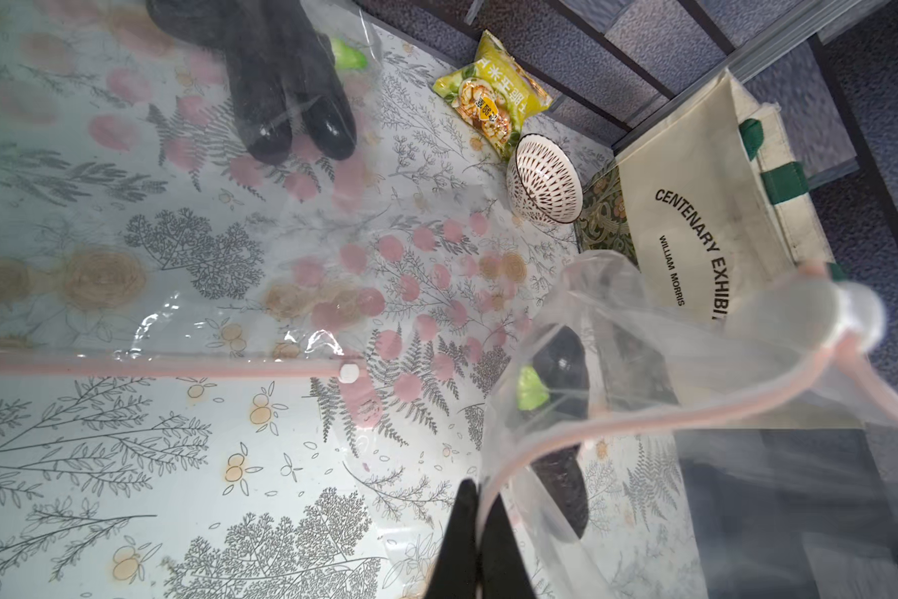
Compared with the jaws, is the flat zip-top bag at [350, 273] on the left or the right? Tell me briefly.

I'm going with left.

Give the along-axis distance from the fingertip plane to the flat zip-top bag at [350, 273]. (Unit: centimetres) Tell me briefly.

That'd be 22.5 centimetres.

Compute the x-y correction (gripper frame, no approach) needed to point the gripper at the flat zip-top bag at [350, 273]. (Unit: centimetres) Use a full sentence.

The gripper should go 11.1 centimetres to the left and 3.2 centimetres down.

